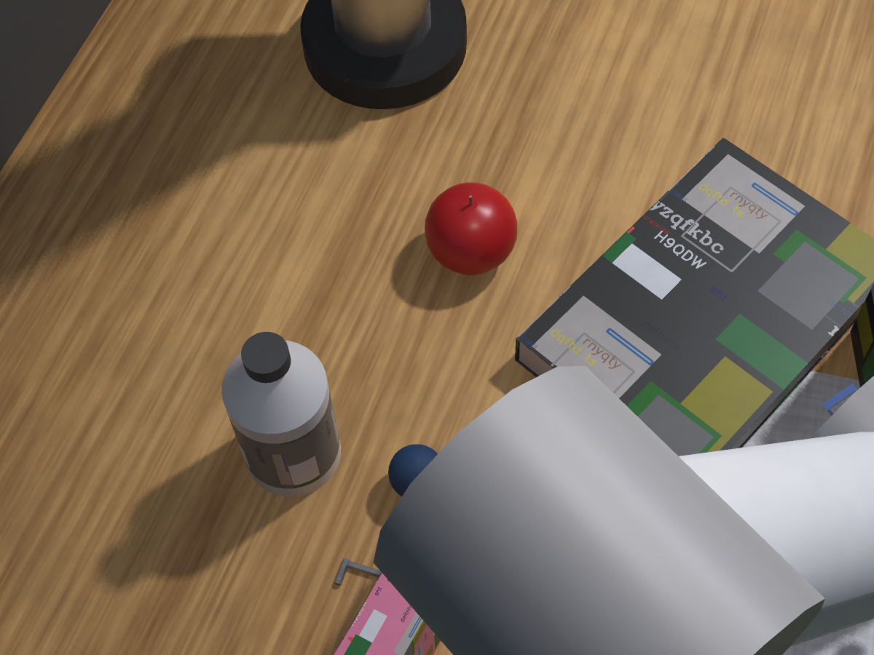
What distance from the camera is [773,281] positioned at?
3.319 ft

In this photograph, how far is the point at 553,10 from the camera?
1193 millimetres

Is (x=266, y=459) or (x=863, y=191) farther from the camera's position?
(x=863, y=191)

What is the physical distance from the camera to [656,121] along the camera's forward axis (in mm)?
1131

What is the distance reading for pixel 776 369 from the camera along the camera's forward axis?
97.6 centimetres

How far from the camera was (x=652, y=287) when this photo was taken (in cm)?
101.2

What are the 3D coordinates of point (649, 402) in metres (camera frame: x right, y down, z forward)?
(0.150, 0.053, 0.965)

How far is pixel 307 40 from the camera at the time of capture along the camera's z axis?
1.138 metres

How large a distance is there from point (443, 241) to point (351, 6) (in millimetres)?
214

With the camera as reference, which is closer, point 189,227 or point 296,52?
point 189,227

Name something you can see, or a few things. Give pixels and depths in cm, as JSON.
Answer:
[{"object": "book", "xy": [711, 303], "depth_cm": 100.3}]

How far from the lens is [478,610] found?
1.453ft

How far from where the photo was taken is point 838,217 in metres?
1.037

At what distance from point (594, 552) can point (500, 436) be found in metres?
0.050

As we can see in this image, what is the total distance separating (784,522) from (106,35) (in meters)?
0.873

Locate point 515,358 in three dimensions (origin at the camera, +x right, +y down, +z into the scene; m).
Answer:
(0.059, 0.023, 1.021)

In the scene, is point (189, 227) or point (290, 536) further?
point (189, 227)

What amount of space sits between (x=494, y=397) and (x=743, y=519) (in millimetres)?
551
